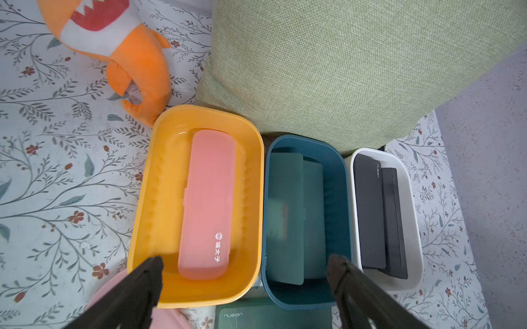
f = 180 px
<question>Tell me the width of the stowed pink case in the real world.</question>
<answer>Approx. 3.0 in</answer>
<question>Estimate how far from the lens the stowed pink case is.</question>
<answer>Approx. 11.3 in</answer>
